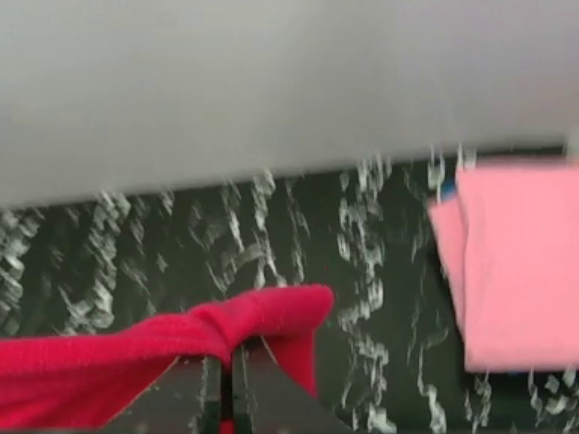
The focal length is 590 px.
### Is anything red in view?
Yes, there is something red in view.

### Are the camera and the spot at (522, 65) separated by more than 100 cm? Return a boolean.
False

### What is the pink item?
A folded cloth

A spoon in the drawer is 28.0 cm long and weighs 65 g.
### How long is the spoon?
28.0 cm

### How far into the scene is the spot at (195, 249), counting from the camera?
~74.0 cm.

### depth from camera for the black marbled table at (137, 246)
~75.8 cm.

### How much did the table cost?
Can't tell from the photo

